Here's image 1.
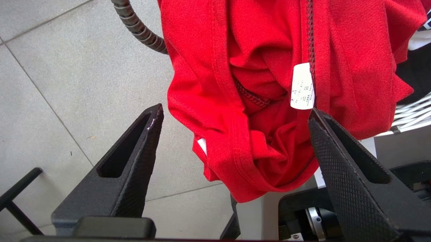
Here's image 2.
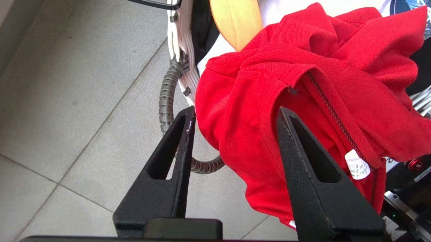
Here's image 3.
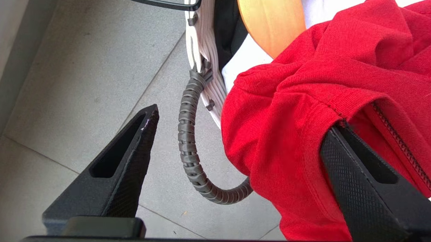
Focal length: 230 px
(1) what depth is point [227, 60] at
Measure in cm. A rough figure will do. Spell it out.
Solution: twenty-three centimetres
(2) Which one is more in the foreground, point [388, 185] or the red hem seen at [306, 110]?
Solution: point [388, 185]
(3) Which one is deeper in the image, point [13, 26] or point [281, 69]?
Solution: point [13, 26]
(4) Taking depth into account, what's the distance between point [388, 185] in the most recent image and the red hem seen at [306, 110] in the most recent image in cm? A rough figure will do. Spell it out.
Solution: five centimetres
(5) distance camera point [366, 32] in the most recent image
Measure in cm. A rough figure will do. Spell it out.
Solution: thirteen centimetres
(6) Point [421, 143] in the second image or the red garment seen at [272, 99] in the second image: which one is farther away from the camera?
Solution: point [421, 143] in the second image
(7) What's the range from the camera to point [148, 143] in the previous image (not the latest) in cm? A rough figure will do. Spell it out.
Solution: sixty-two centimetres
